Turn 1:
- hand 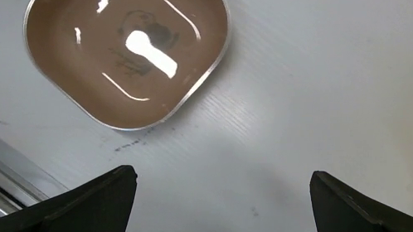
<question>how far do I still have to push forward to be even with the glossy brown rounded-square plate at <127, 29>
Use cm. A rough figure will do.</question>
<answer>17 centimetres</answer>
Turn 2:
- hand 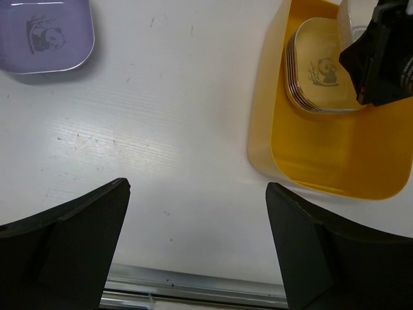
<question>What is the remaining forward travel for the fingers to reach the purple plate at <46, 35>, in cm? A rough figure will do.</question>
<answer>29 centimetres</answer>
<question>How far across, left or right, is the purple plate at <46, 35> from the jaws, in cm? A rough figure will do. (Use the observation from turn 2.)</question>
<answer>23 centimetres to the left</answer>
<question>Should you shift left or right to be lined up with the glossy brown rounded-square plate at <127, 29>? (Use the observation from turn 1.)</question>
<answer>Left</answer>
